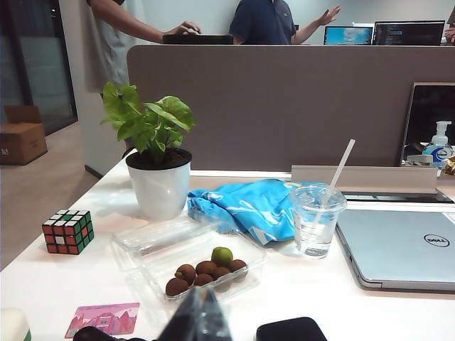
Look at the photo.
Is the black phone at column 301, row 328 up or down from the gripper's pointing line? Down.
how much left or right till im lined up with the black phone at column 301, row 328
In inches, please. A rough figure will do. Right by 4 in.
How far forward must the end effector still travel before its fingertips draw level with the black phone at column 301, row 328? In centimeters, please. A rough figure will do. 20 cm.
